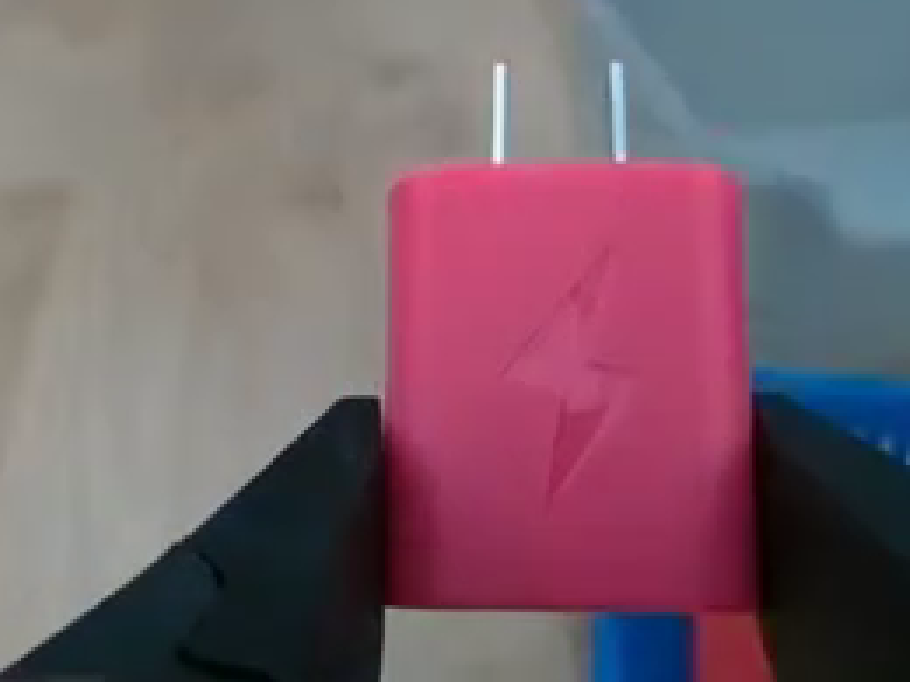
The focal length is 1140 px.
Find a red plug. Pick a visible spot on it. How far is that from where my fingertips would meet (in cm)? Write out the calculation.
Where the fingertips would meet: at (555, 437), depth ≈ 11.0 cm
Red plug: at (568, 365), depth ≈ 9.6 cm
Ahead = object depth - fingertip depth = 9.6 - 11.0 = -1.4 cm
Right of the fingertips ≈ 0.0 cm
Down from the fingertips ≈ -0.8 cm
Distance = sqrt(ahead^2 + right^2 + down^2) = sqrt((-1.4)^2 + 0.0^2 + (-0.8)^2) = 1.6 cm
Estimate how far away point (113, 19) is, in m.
0.493
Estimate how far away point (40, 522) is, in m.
0.286
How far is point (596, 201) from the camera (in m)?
0.100
